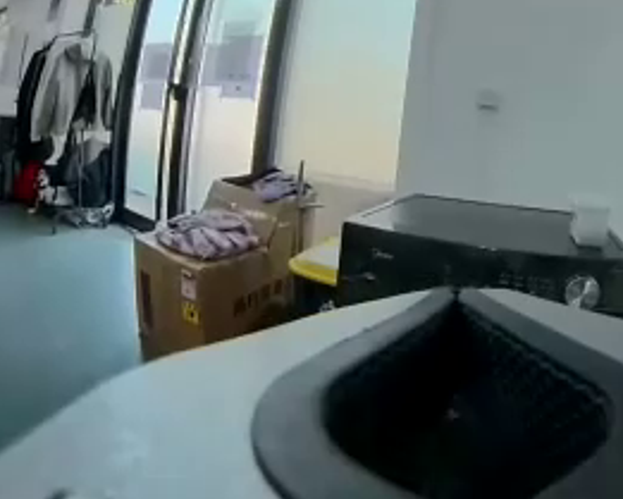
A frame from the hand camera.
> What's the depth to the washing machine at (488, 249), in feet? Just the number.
2.0
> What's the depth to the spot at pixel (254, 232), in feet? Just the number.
5.6
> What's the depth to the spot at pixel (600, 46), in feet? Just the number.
3.0
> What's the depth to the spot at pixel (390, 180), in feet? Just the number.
6.0
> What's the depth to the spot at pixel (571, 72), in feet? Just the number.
3.3
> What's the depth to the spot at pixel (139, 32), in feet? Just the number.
9.1
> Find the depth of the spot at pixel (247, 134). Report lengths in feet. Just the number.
7.6
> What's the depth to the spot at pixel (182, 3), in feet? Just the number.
7.9
